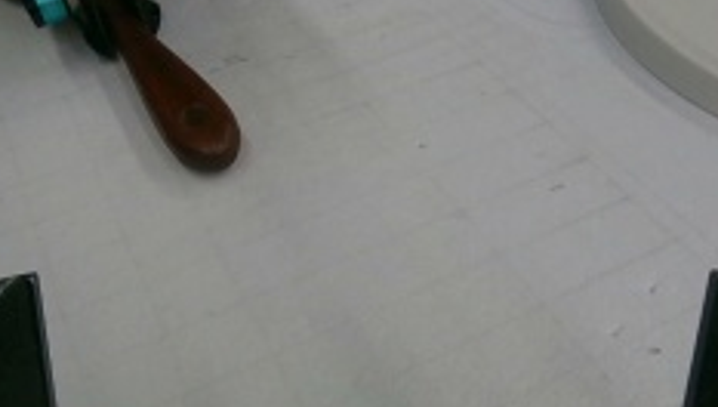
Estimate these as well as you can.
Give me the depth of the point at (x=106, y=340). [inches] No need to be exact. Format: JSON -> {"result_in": 7}
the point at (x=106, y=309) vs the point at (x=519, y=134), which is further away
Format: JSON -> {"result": "point at (x=519, y=134)"}
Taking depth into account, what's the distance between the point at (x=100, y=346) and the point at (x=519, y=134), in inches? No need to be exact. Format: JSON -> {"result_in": 6}
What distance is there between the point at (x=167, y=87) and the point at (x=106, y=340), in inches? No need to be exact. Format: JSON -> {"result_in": 4}
